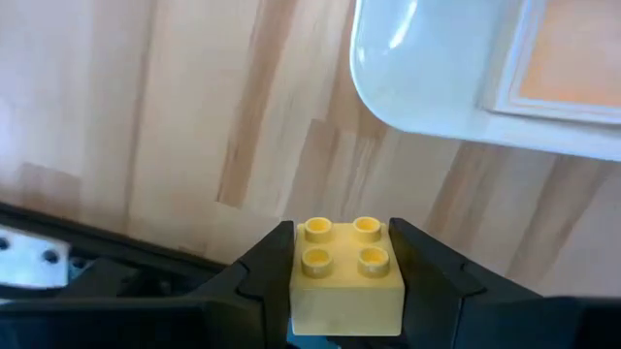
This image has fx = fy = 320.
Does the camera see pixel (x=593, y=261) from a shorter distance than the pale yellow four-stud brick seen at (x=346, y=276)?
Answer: No.
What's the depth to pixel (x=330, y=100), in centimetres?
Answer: About 17.9 cm from the camera.
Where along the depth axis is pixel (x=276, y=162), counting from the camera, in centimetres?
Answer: The depth is 19.2 cm.
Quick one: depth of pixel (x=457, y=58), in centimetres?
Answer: 16.6 cm, roughly.
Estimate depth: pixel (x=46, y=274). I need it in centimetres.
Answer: The camera is 19.9 cm from pixel (x=46, y=274).
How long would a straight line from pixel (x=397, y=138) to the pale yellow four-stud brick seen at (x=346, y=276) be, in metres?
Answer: About 0.118 m.
